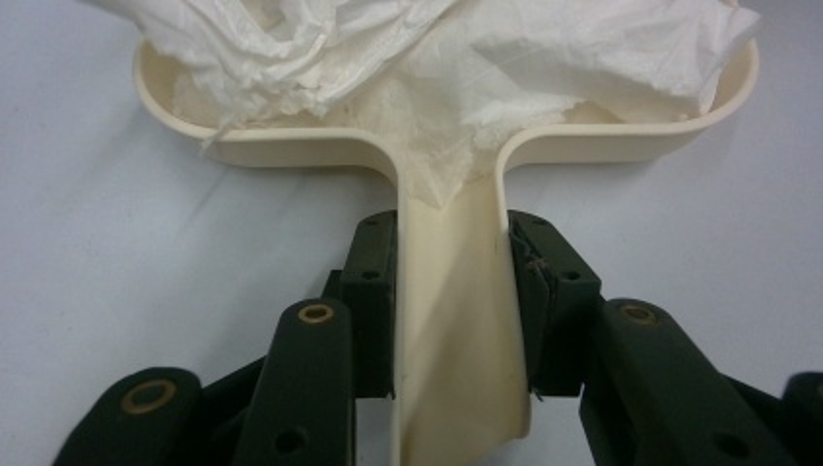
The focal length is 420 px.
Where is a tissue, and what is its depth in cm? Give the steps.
Position in the image: (437, 72)
Edge pixels: (175, 102), (711, 102)
Apparent span = 711 - 175 = 536 px
Real span ≈ 13.8 cm
Depth = focal length × real span / apparent span = 420 × 13.8 / 536 = 10.8 cm
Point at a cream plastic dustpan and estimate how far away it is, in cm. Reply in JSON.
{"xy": [460, 406], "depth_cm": 8.5}
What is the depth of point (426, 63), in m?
0.105
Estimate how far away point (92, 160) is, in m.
0.137
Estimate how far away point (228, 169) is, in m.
0.136
